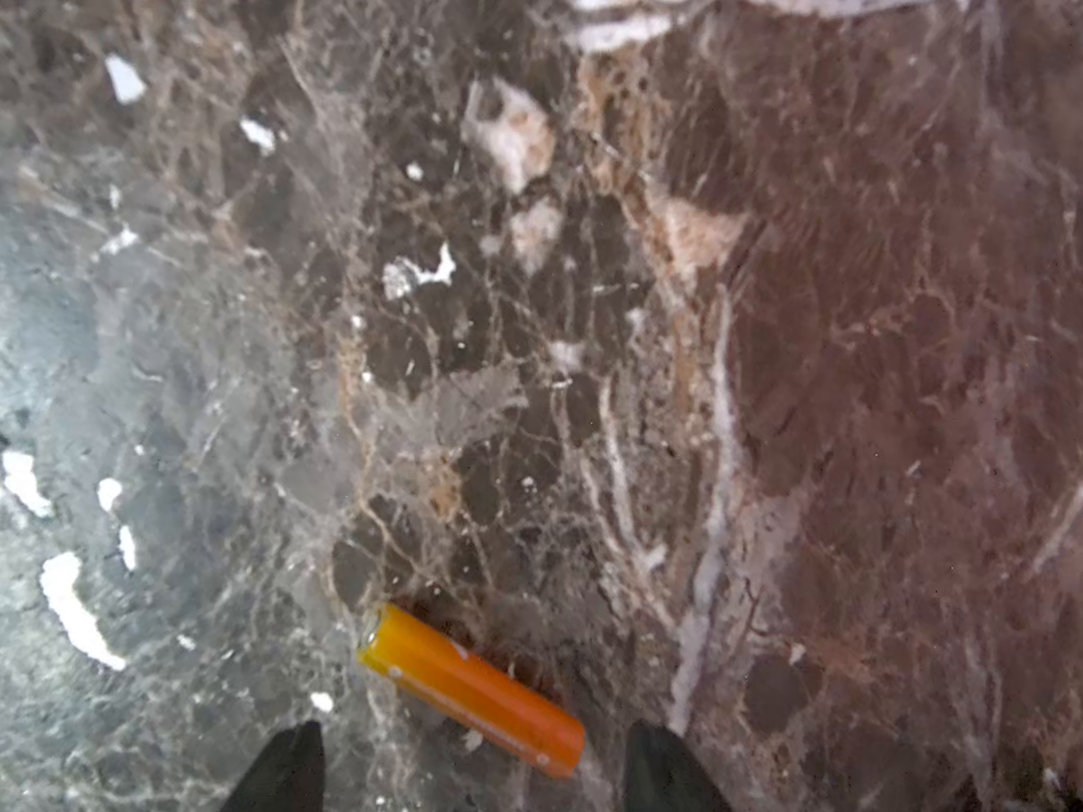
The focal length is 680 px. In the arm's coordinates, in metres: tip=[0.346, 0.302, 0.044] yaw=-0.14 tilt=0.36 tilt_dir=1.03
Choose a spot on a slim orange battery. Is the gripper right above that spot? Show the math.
Slim orange battery: pixel (432, 668)
Where the gripper would land: (442, 684)
Error right in the picture ≈ -0.001 m
Error up in the picture ≈ 0.003 m
Picture right, in the arm's axes = (cos(yaw), sin(yaw)) = (cos(-0.14), sin(-0.14)) = (0.990, -0.140)
Picture up, in the arm's axes = (-sin(yaw), cos(yaw)) = (0.140, 0.990)
Move = error right × picture right + error up × picture up = -0.001 × (0.990, -0.140) + 0.003 × (0.140, 0.990) = (-0.001, 0.003) m
Target = tip + move = (0.346, 0.302) + (-0.001, 0.003) = (0.345, 0.305) m
Distance to move = √((-0.001)² + 0.003²) = 0.003 m
Lined up (within 0.02 m)? 0.003 < 0.02, so yes
